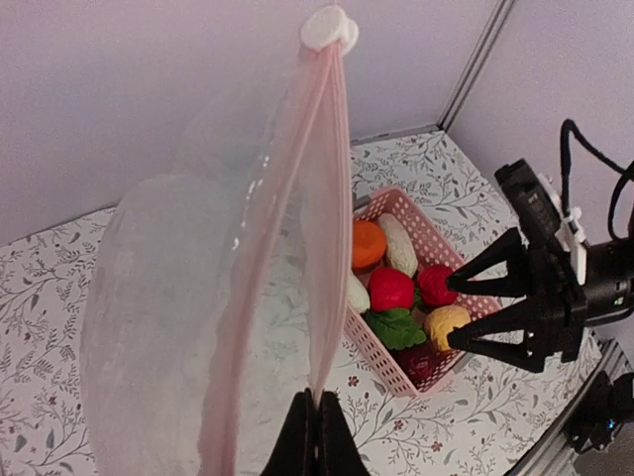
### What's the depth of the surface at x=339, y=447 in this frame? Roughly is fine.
approx. 6 cm

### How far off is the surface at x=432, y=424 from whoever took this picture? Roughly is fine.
approx. 43 cm

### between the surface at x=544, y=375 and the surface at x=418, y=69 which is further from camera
the surface at x=418, y=69

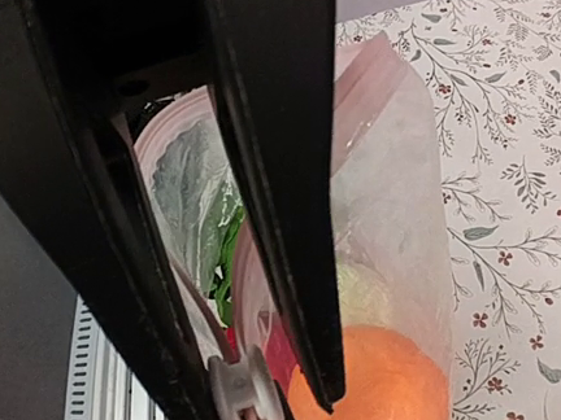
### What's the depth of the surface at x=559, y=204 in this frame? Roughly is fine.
approx. 37 cm

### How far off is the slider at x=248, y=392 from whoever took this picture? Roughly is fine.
approx. 9 cm

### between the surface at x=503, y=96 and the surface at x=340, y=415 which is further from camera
the surface at x=503, y=96

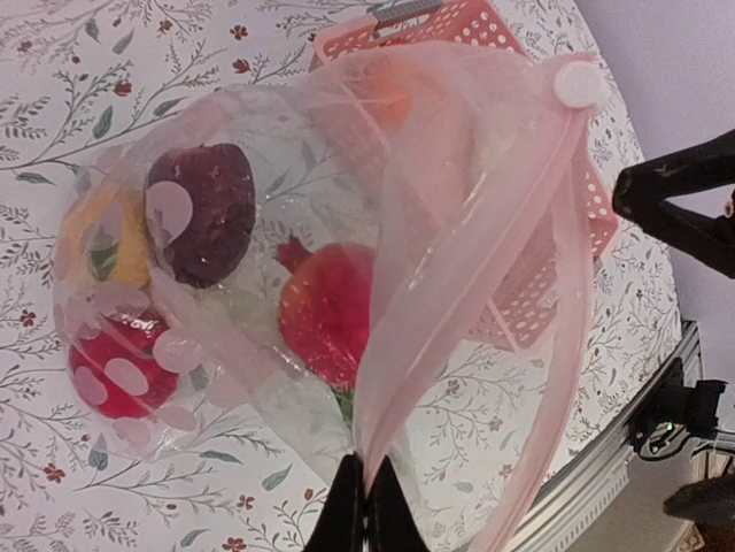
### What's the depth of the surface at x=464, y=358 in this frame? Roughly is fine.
approx. 35 cm

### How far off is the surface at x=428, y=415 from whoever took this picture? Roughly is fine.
approx. 33 cm

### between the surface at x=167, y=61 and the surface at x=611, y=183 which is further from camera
the surface at x=611, y=183

